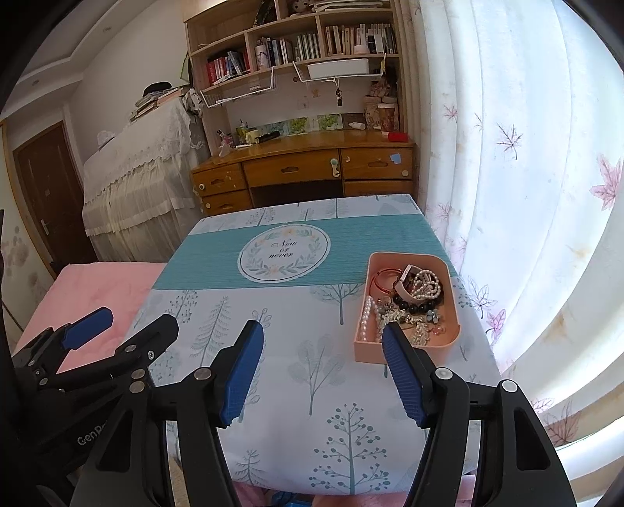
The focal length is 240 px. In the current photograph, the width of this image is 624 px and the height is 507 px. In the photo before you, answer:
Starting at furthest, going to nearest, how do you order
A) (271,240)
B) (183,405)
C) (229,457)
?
(271,240) → (229,457) → (183,405)

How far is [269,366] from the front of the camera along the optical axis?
0.978 ft

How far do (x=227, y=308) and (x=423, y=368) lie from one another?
375mm

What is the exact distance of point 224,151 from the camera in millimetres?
1218

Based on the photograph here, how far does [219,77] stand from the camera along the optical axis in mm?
1059

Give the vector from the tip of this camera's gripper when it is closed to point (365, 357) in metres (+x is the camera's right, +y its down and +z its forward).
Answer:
(0.052, 0.074, 0.147)

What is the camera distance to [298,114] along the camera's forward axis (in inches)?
53.51

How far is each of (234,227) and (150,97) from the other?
4.712 feet

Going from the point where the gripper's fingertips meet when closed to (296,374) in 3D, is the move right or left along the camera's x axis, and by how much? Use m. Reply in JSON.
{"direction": "left", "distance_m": 0.034}

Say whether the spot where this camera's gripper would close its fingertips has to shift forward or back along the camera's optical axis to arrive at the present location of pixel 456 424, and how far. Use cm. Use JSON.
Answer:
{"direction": "back", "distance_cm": 7.9}

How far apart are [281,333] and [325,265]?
15.9cm

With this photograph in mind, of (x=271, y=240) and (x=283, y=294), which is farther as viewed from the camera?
(x=271, y=240)

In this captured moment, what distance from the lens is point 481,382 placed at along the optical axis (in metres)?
0.226

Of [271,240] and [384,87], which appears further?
[384,87]

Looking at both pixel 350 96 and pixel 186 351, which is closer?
pixel 186 351

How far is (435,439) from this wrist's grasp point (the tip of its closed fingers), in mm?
87

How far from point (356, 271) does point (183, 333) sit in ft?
1.078

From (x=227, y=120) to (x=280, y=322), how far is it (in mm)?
1637

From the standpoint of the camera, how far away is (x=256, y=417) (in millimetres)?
242

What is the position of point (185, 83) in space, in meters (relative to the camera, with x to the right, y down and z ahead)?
(-0.834, -1.120, 0.946)

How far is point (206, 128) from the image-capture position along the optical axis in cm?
119.5

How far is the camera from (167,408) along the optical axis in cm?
6.0

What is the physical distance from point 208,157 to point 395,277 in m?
1.491

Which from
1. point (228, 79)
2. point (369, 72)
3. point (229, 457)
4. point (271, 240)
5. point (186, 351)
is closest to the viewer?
point (229, 457)

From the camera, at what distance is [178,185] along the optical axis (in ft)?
3.846

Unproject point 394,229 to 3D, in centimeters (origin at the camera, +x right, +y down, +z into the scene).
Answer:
(16.2, -8.5, 51.0)

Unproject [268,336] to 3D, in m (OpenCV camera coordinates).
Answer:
(-0.079, 0.102, 0.337)
